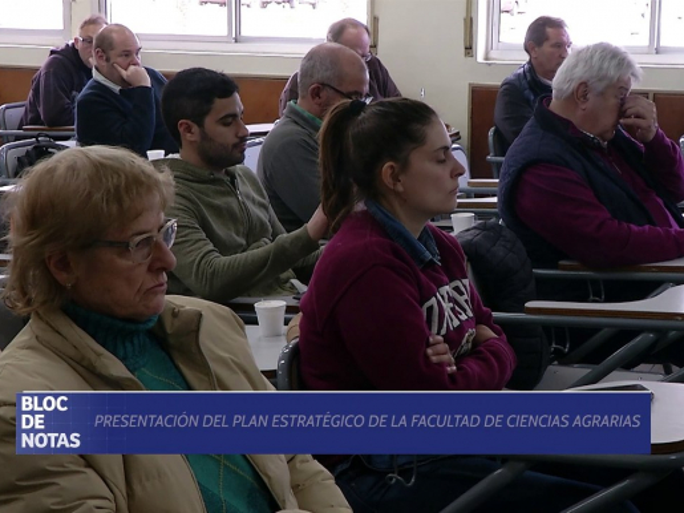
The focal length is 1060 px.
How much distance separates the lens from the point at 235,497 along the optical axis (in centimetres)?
155

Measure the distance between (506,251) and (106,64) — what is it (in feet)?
11.0

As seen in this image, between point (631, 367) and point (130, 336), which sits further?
point (631, 367)

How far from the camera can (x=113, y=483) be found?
138 cm

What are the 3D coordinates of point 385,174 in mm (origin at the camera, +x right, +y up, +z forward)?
(88, 164, 2118)

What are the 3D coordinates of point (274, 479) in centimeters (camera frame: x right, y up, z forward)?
(-10, -33, 159)

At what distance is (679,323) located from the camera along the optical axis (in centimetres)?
257

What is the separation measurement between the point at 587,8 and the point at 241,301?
5479mm

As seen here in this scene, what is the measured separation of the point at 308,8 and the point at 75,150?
707 centimetres

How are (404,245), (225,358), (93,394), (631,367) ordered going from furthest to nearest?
(631,367) > (404,245) > (225,358) > (93,394)

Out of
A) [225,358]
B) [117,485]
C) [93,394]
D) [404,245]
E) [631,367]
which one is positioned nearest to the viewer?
[93,394]

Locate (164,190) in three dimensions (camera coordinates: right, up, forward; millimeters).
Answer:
(-265, 98, 1585)

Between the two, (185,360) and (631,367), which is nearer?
(185,360)

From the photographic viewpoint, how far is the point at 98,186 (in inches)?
59.3

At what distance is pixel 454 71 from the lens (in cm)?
775

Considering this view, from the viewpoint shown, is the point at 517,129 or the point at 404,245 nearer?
the point at 404,245

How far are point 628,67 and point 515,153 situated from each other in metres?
0.53

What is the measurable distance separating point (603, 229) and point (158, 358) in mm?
1836

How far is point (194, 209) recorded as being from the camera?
2891 millimetres

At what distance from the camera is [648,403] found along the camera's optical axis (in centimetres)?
89

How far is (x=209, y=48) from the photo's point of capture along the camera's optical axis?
28.1 feet

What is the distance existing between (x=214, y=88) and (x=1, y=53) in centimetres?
665

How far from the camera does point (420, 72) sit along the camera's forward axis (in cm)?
779
